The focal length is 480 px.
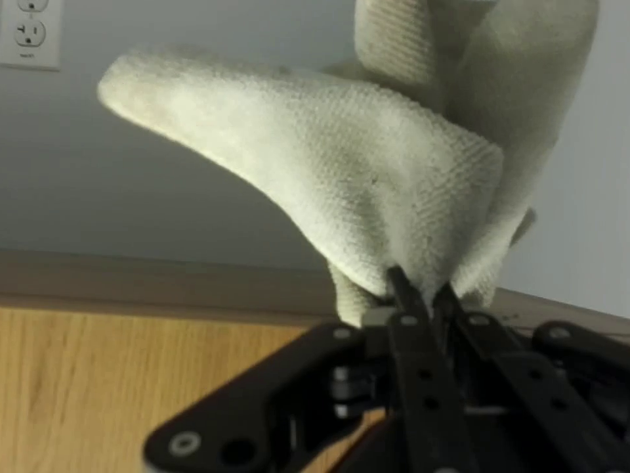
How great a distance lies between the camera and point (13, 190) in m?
0.54

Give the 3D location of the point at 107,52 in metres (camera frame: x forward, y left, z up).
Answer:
(0.549, 0.233, 0.207)

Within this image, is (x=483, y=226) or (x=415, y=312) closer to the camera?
(x=415, y=312)

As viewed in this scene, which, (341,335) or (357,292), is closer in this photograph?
(341,335)

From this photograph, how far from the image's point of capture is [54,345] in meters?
0.18

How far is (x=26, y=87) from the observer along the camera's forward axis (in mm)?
546

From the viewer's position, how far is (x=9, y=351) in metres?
0.18

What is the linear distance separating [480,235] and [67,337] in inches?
6.04

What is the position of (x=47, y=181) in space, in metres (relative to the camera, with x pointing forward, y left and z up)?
(0.544, 0.298, 0.061)

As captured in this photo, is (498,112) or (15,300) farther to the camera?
(15,300)

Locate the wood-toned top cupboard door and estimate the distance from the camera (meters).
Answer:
(65, 381), 0.183 meters

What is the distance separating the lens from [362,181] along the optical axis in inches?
6.05

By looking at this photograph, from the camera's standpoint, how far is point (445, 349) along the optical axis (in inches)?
5.20

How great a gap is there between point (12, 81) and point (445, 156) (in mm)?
572

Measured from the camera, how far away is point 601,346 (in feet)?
0.37

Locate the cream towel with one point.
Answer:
[349, 152]

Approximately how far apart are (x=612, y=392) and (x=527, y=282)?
469mm

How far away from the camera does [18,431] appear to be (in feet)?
0.60

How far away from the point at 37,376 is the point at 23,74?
0.49 m
